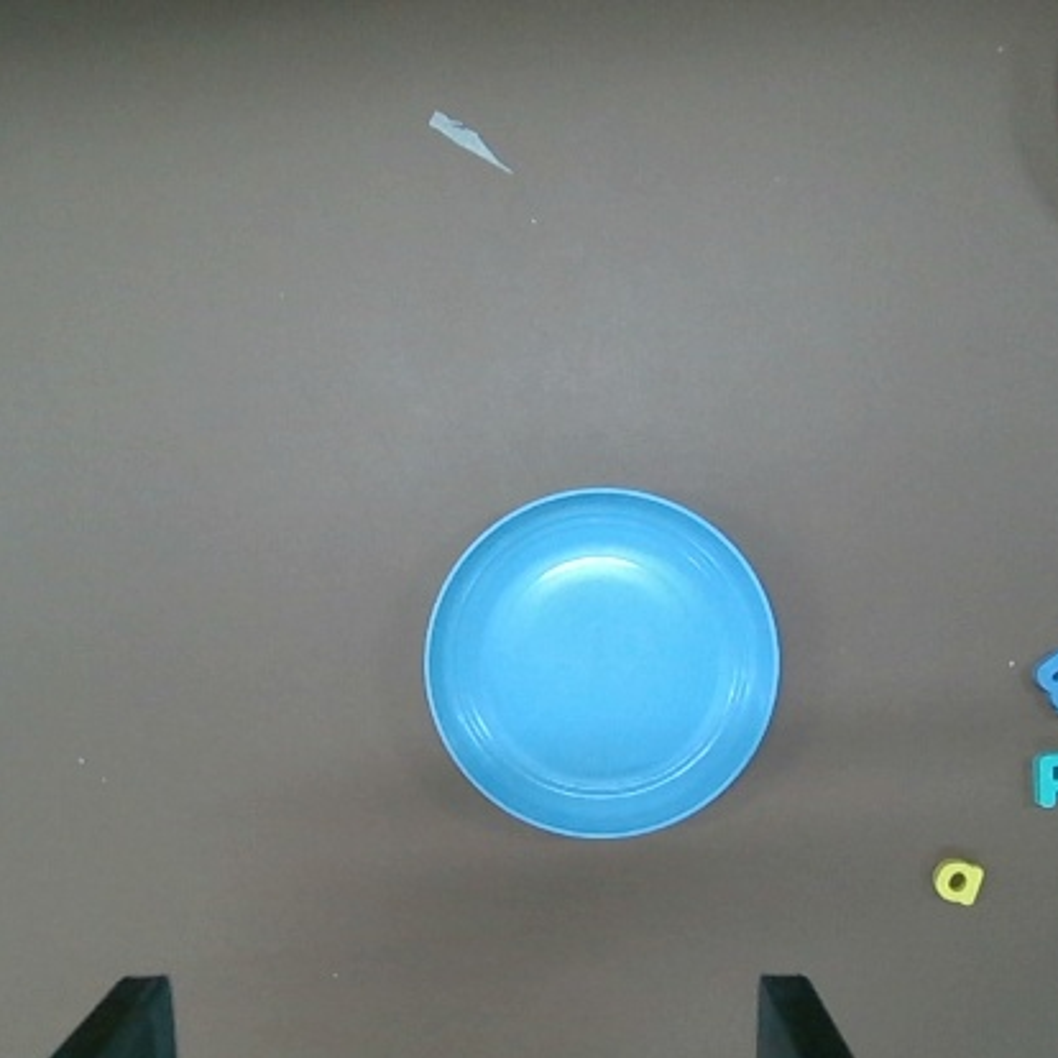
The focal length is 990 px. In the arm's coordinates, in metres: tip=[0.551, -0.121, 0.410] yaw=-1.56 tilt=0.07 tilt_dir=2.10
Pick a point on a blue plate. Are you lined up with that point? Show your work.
Blue plate: pixel (601, 632)
Where the gripper would land: (557, 645)
Gap right in the picture ≈ 0.026 m
Gap up in the picture ≈ 0.008 m
Picture right, in the arm's axes = (cos(yaw), sin(yaw)) = (cos(-1.56), sin(-1.56)) = (0.011, -1.000)
Picture up, in the arm's axes = (-sin(yaw), cos(yaw)) = (1.000, 0.011)
Move = gap right × picture right + gap up × picture up = 0.026 × (0.011, -1.000) + 0.008 × (1.000, 0.011) = (0.008, -0.026) m
New position = tip + move = (0.551, -0.121) + (0.008, -0.026) = (0.559, -0.147) m
Length of the move = √(0.008² + (-0.026)²) = 0.027 m
Lined up (within 0.02 m)? 0.027 ≥ 0.02, so no
